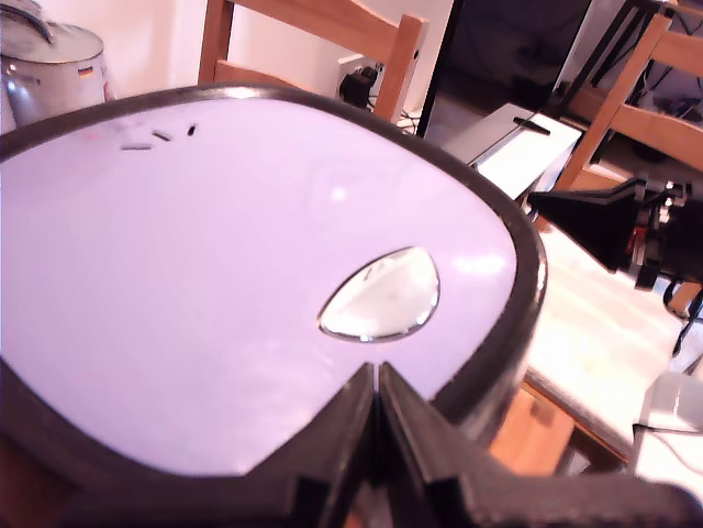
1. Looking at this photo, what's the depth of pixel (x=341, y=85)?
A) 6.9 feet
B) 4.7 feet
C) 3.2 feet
B) 4.7 feet
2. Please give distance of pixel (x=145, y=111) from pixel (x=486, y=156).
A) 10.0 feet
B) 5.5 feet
B) 5.5 feet
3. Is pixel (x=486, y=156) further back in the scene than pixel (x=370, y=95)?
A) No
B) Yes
B) Yes
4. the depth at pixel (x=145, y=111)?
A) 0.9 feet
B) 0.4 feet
A) 0.9 feet
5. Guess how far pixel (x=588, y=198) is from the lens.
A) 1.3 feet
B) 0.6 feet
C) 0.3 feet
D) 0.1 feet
A) 1.3 feet
